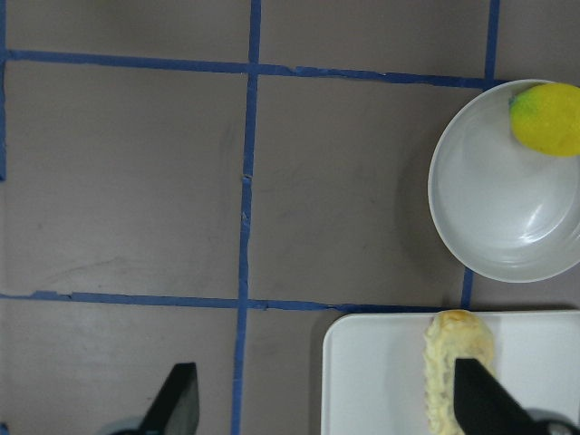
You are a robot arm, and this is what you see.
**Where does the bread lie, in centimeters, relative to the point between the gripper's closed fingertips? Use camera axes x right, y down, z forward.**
(15.0, 5.7, 25.1)

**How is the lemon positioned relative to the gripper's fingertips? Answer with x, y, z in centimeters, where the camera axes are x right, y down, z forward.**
(21.5, -15.1, 21.6)

